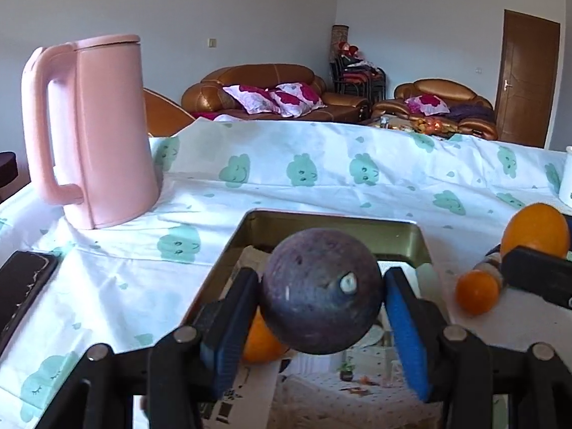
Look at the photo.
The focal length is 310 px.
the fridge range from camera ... Not visible.
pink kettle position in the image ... (92, 134)
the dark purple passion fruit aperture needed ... 44 mm.
